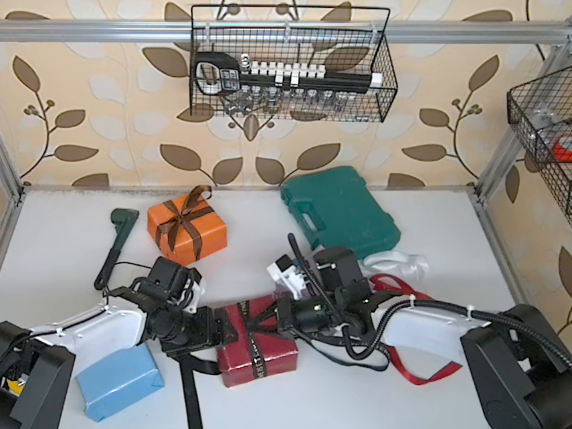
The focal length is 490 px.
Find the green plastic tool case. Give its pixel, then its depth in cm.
(335, 207), 113.2 cm
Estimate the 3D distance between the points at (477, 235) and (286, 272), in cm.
55.6
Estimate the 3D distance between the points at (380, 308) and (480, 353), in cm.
19.6
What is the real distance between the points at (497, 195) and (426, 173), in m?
0.18
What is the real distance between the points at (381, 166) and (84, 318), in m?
0.88
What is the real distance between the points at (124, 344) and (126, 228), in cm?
53.2
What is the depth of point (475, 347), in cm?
49.7
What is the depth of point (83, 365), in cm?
55.0
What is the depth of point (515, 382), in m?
0.49
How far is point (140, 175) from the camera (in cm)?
123.5
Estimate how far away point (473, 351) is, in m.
0.50
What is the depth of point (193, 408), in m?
0.89
